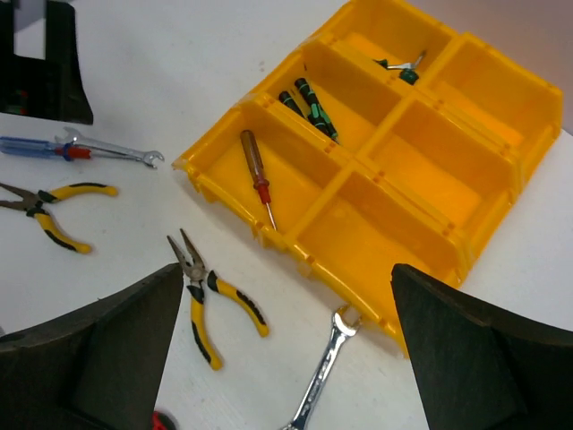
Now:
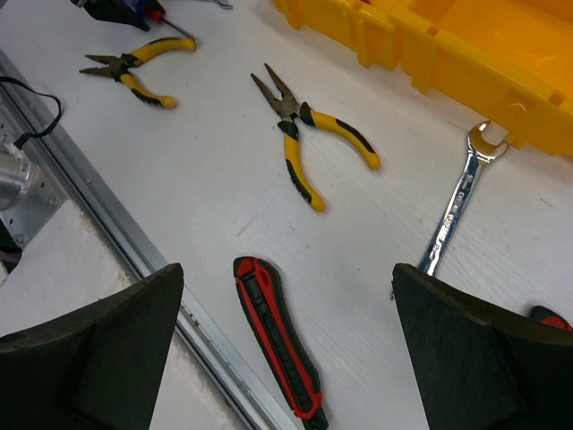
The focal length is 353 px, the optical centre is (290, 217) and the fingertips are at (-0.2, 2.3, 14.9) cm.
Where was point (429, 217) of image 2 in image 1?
[303, 379]
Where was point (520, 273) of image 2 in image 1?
[364, 427]
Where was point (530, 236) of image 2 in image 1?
[371, 397]
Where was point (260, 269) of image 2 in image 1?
[159, 425]
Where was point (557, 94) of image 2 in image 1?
[384, 318]
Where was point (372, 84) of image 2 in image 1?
[267, 262]
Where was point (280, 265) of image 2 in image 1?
[177, 417]
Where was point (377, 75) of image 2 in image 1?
[271, 254]
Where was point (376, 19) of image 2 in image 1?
[272, 238]
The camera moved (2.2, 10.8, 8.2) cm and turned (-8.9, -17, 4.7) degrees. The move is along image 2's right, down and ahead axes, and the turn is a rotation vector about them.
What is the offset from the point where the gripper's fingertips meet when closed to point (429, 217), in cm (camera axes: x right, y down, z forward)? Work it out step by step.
Match in image 1: (303, 379)
Lens distortion: small
Corrected for the turn = (303, 379) rotated by (8.9, 17, -4.7) degrees = (420, 318)
Disparity in y = 318 - 217 = 101 px
Pixels from centre = 318 - 217 = 101 px
Depth = (focal length * move down - pixels from centre * move ahead) / disparity = (353 * 10.8 - 101 * 8.2) / 101 = (3812.4 - 828.2) / 101 = 2984.2 / 101 = 29.5 cm
Right of the camera = (x - centre x) * depth / focal length = (429 - 290) * 29.5 / 353 = 11.6 cm
Down from the camera = (y - centre y) * depth / focal length = (217 - 217) * 29.5 / 353 = 0.0 cm
From the fingertips = (right, down, depth) - fingertips = (11.6, 0.0, 29.5) - (-0.2, 2.3, 14.9) = (11.8, -2.3, 14.6) cm
Is that point where the fingertips would close? no
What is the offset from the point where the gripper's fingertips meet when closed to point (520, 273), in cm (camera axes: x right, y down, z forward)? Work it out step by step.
Match in image 1: (364, 427)
Lens distortion: small
Corrected for the turn = (364, 427) rotated by (8.9, 17, -4.7) degrees = (490, 367)
Disparity in y = 367 - 273 = 94 px
Pixels from centre = 367 - 217 = 150 px
Depth = (focal length * move down - pixels from centre * move ahead) / disparity = (353 * 10.8 - 150 * 8.2) / 94 = (3812.4 - 1230) / 94 = 2582.4 / 94 = 27.5 cm
Right of the camera ~ 18.2 cm
Down from the camera ~ 4.4 cm
From the fingertips = (right, down, depth) - fingertips = (18.2, 4.4, 27.5) - (-0.2, 2.3, 14.9) = (18.4, 2.1, 12.6) cm
Is that point where the fingertips would close? no
